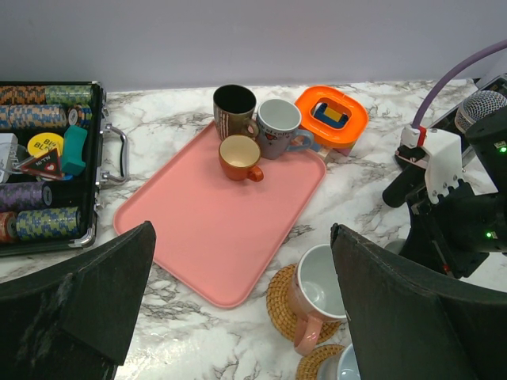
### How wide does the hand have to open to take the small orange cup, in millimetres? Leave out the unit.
61

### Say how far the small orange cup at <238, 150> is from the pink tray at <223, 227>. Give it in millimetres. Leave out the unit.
118

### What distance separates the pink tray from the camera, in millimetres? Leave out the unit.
462

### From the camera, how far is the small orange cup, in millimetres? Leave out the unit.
473

